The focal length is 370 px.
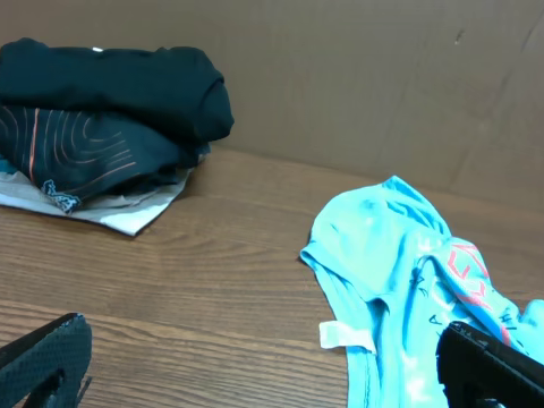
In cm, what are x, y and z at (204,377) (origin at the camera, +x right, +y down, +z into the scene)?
(-4.8, 12.4, 26.0)

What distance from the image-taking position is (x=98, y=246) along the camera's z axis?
0.349 m

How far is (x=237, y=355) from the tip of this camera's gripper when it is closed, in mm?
205

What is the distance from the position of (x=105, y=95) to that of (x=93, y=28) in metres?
0.255

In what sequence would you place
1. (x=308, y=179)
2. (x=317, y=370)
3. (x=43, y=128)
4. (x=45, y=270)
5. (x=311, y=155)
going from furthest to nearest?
(x=311, y=155) > (x=308, y=179) > (x=43, y=128) > (x=45, y=270) > (x=317, y=370)

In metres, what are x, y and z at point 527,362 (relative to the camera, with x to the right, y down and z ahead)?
(0.049, 0.030, 0.071)

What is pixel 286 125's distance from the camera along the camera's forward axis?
1.974ft

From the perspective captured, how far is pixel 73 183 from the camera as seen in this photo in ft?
1.111

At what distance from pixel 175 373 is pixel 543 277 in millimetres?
477

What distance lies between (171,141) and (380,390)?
304 mm

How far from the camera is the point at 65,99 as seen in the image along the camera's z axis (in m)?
0.343

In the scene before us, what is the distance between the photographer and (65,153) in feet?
1.103

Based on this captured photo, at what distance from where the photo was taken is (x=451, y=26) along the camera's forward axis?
1.709 ft

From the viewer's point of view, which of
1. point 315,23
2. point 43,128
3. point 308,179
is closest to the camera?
point 43,128

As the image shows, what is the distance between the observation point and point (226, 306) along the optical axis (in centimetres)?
32.0

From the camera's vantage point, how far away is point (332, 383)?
0.278 meters

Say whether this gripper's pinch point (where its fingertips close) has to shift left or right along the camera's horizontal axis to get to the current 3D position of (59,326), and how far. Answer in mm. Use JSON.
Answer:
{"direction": "left", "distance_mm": 46}

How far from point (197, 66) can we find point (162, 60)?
4.1 cm

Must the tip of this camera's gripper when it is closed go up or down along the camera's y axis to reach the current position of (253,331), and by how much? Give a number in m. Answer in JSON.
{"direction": "down", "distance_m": 0.071}

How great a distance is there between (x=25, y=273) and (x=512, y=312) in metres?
0.458

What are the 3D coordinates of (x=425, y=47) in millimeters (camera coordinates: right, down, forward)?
(223, -228, 535)

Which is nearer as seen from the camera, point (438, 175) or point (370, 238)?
point (370, 238)

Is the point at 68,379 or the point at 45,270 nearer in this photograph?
the point at 68,379

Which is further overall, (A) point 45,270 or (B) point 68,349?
(A) point 45,270

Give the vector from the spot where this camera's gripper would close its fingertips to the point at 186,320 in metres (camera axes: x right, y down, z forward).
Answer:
(-0.068, 0.061, 0.204)

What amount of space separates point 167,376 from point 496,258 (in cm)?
44.7

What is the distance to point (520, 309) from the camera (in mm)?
408
